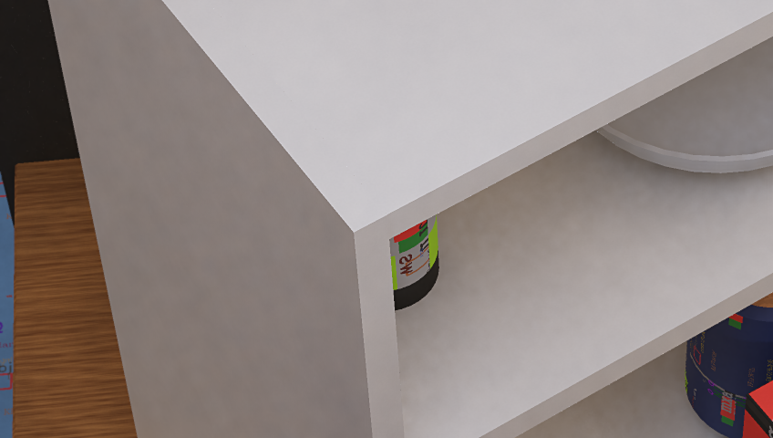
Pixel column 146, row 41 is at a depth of 1187 millimetres.
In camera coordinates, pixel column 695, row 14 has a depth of 1121 millimetres.
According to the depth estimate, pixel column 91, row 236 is 1768 millimetres from the camera.
